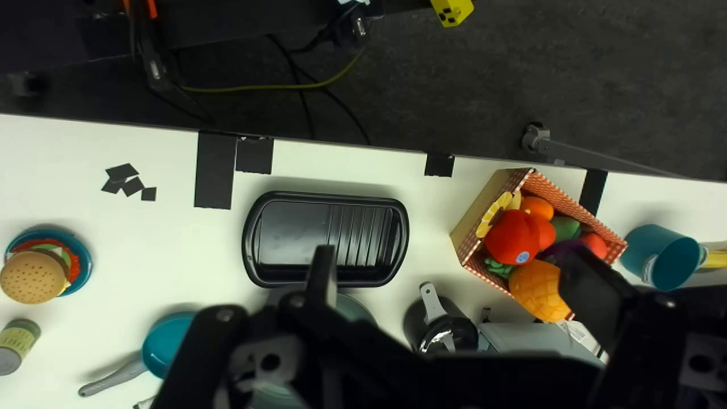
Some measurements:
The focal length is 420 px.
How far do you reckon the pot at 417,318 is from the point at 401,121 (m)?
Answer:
0.82 metres
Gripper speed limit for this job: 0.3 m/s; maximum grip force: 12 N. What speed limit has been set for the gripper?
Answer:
The gripper speed limit is 0.3 m/s.
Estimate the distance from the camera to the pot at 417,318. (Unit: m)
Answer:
0.72 metres
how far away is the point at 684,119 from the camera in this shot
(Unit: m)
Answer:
1.65 metres
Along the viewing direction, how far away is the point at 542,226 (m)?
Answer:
0.64 metres
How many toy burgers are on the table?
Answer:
One
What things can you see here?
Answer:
Toy burger, can, black tray, box of toy produce, blue cup, teal pan, cables, gripper
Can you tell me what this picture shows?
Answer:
A view from above of a white table with toy food, a black tray and kitchen items, with dark gripper parts in the foreground.
